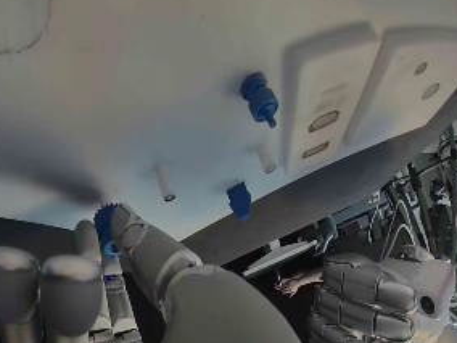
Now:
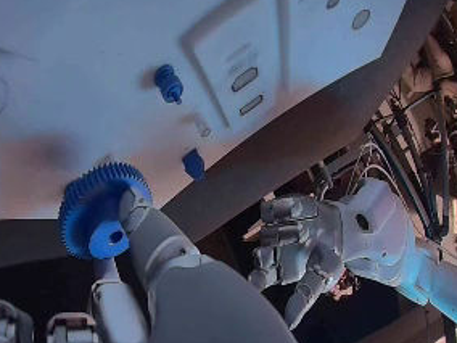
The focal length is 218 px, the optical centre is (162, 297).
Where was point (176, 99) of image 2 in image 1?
[268, 119]
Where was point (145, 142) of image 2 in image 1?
[200, 163]
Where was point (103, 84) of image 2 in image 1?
[186, 67]
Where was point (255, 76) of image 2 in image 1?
[333, 120]
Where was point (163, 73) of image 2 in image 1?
[255, 82]
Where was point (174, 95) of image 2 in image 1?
[267, 114]
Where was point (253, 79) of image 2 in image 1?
[330, 123]
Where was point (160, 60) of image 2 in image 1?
[256, 65]
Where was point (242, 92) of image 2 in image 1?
[315, 134]
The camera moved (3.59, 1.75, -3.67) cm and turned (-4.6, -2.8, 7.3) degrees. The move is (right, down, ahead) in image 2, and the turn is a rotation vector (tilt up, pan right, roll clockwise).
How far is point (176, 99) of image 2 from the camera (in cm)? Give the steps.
Same point in image 1: (268, 119)
Lens distortion: too large to triangulate
Depth by eye ≈ 11.0 cm
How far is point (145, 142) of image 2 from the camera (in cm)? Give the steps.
Same point in image 1: (200, 163)
Lens distortion: too large to triangulate
Depth by eye ≈ 16.3 cm
